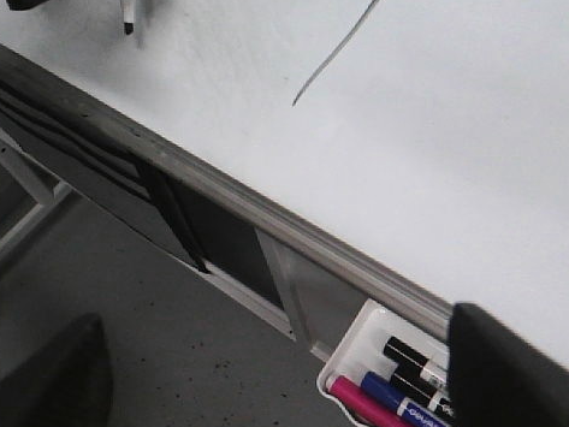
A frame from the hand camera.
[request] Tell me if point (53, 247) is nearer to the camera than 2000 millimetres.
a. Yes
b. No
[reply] a
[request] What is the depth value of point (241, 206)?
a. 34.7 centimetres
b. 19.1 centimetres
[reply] a
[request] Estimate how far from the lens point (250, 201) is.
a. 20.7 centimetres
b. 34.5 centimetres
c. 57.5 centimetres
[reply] b
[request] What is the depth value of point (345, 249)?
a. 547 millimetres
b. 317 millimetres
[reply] b
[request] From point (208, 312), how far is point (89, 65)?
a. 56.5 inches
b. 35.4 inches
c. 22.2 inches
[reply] b
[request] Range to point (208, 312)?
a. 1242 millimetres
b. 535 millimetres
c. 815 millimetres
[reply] a
